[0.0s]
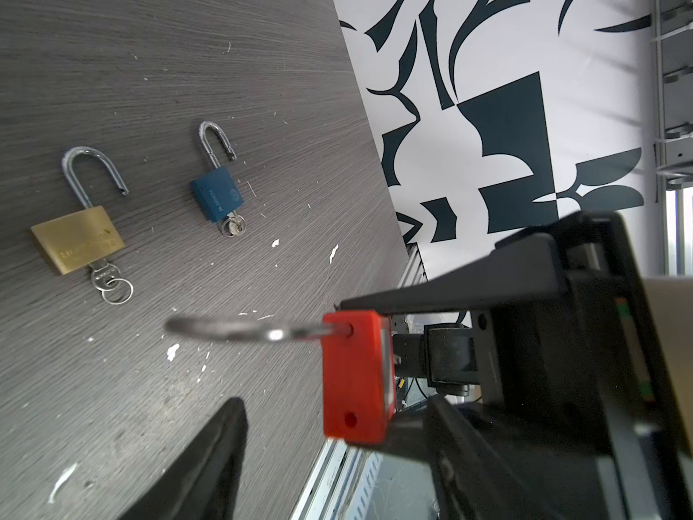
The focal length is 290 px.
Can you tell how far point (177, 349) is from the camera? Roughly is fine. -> 206 mm
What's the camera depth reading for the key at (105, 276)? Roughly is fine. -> 170 mm
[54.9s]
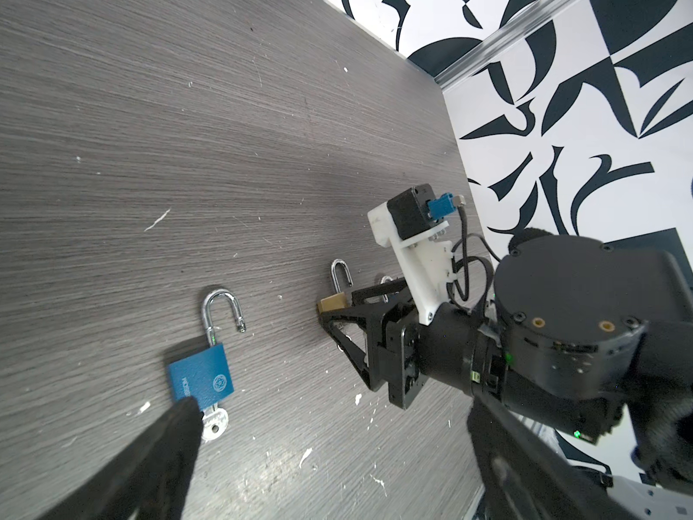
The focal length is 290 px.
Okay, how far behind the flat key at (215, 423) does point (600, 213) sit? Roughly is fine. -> 415 mm
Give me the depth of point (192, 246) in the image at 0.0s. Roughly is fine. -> 225 mm
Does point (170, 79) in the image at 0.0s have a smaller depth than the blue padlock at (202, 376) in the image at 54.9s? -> Nope
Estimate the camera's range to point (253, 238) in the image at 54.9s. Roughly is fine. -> 259 mm
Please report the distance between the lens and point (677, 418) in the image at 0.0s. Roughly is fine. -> 90 mm
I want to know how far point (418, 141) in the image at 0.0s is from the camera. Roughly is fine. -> 627 mm
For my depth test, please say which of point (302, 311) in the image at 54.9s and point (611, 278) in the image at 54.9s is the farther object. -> Point (302, 311) in the image at 54.9s
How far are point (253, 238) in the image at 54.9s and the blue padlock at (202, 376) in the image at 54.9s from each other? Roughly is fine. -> 113 mm
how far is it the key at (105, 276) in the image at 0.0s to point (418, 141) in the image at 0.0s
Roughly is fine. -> 601 mm
